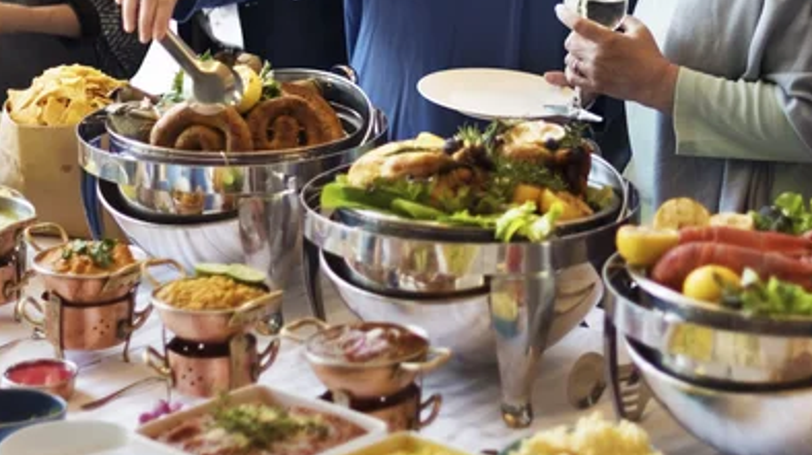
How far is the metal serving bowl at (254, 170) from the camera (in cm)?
228.7
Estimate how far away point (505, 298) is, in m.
2.039
